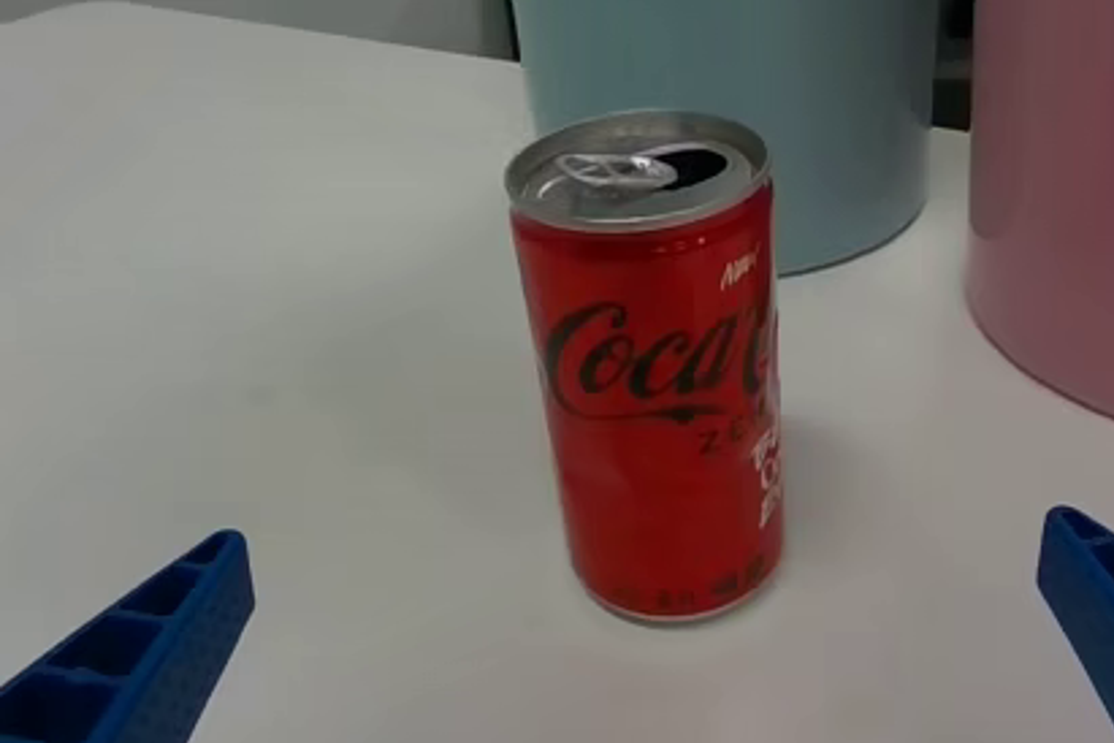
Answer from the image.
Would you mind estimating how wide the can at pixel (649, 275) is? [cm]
4.7 centimeters
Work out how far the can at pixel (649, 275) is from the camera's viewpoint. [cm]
19.2 centimeters
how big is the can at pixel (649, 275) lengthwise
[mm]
109 millimeters
